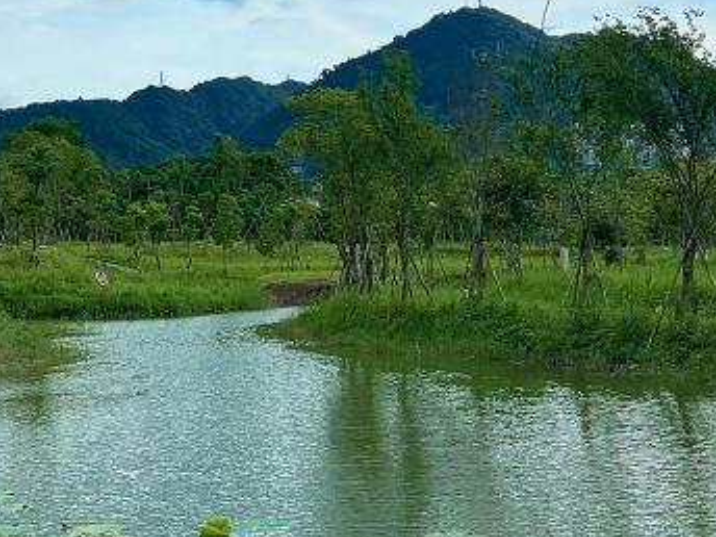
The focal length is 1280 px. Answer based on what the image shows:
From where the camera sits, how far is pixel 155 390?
66.4 ft

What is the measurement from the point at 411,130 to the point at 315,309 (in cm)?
579

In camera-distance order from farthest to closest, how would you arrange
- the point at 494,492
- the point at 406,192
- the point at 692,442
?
the point at 406,192, the point at 692,442, the point at 494,492

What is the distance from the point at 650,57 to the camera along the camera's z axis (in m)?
24.2

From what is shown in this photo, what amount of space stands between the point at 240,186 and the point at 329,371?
4897 centimetres

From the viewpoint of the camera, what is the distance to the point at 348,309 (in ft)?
108

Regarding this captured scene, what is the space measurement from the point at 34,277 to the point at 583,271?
22.8 meters

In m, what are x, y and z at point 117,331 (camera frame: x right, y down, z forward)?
(-6.67, 1.75, 35.01)

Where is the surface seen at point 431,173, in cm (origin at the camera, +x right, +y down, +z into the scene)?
(187, -241, 3376)

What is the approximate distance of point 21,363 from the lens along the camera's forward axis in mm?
24971

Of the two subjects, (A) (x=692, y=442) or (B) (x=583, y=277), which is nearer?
(A) (x=692, y=442)

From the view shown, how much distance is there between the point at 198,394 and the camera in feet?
64.5

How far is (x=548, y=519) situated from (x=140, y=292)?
33.8 metres

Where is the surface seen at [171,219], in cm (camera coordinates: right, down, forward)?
(-1003, -259, 6857)

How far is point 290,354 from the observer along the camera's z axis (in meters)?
27.5

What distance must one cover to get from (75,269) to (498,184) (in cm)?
1726

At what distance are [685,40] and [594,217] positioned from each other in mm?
17491

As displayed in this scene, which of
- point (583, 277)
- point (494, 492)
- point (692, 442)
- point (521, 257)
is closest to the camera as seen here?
point (494, 492)

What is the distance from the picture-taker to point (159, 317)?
41.9m

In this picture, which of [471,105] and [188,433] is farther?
[471,105]

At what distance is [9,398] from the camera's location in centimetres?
1908

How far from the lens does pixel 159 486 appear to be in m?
11.8

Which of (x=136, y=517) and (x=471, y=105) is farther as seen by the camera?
(x=471, y=105)
